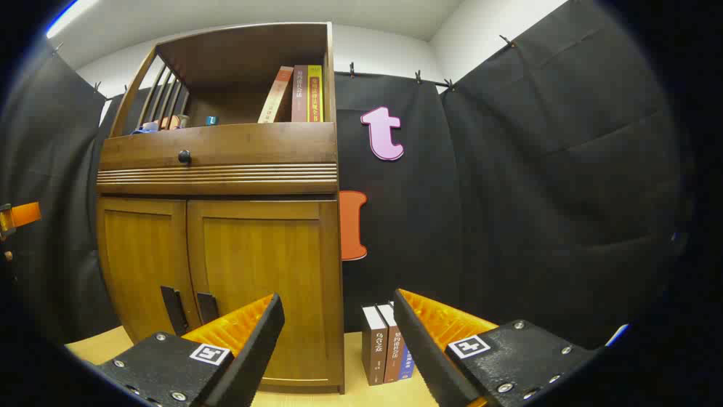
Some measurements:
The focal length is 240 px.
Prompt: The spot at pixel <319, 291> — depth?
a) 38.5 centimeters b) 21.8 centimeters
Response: a)

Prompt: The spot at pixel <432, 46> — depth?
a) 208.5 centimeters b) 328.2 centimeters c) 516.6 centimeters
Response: a)

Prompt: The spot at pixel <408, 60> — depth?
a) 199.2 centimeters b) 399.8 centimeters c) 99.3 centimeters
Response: a)

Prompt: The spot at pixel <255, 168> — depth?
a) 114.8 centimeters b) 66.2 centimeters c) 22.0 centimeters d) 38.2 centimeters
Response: d)

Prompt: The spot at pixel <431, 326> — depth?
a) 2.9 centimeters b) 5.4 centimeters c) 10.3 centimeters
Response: c)

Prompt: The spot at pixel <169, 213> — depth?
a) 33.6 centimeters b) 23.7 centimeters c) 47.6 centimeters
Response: a)

